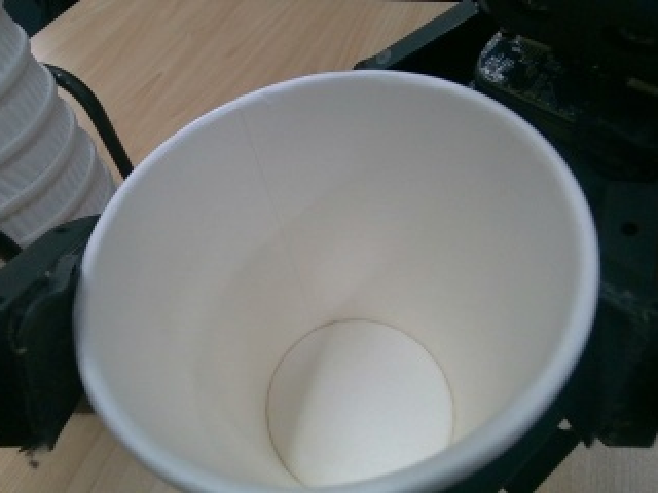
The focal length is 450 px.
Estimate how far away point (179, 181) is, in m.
0.086
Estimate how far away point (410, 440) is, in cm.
10.0
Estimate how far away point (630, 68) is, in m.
0.095
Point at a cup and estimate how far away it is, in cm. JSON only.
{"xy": [338, 292], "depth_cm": 11.7}
